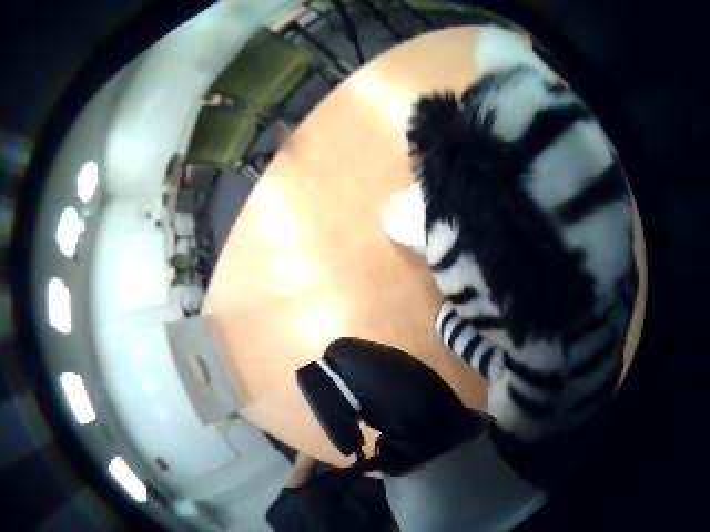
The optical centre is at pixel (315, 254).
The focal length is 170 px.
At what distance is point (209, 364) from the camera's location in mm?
403

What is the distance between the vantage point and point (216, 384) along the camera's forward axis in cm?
38.2

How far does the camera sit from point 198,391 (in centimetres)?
34.1
